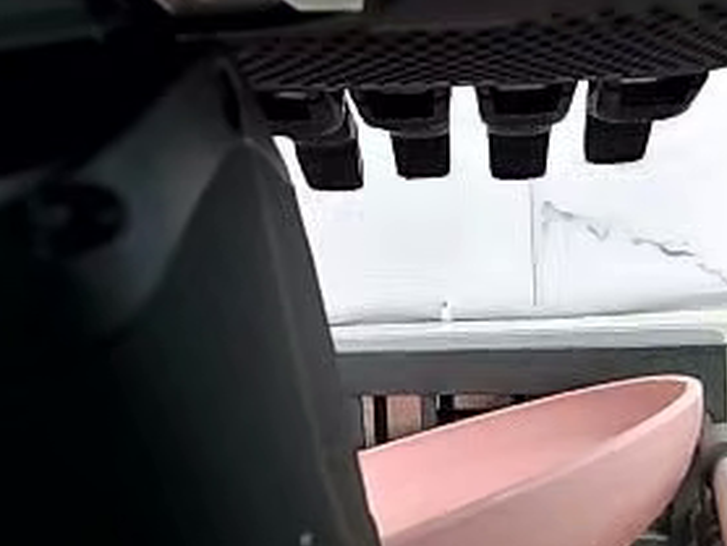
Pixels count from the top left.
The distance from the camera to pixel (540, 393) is 279 mm.
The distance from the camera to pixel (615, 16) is 62 mm.
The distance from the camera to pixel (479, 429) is 241 mm.
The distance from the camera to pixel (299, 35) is 65 mm.
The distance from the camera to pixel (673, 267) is 415 mm.
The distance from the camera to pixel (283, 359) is 64 mm.
